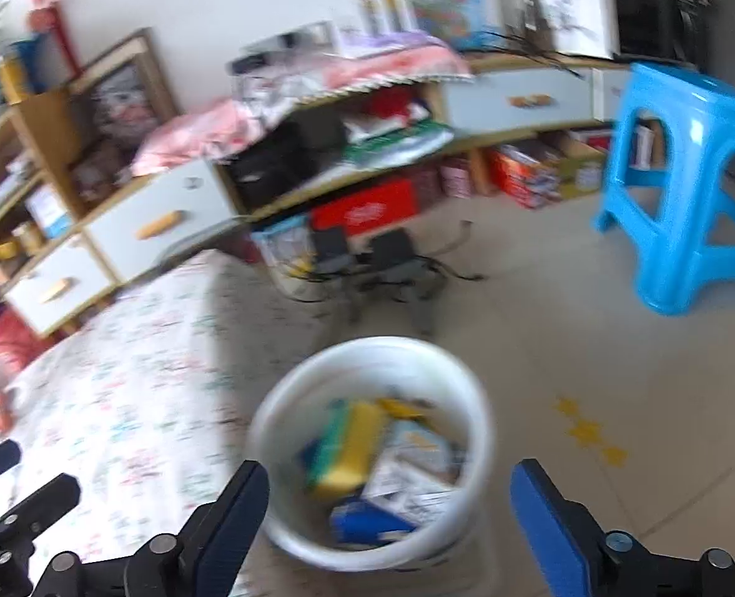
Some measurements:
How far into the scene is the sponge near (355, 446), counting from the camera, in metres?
0.256 m.
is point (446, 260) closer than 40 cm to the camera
No.
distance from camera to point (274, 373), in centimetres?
44.6 cm.
